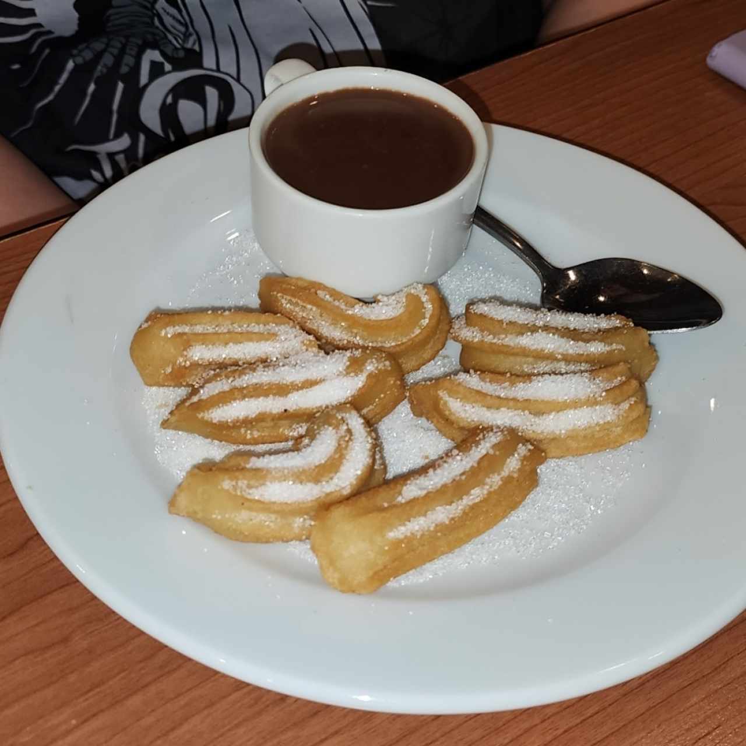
object width the white ceramic cup seen at (354, 229): 7.9 centimetres
the chocolate sauce seen at (369, 148) span: 6.8 centimetres
the spoon handle seen at (513, 242) distance from viewpoint: 47.5 centimetres
approx. length of the fried dough seen at (289, 394): 7.3 centimetres
depth to the metal spoon seen at (612, 285): 46.5 centimetres
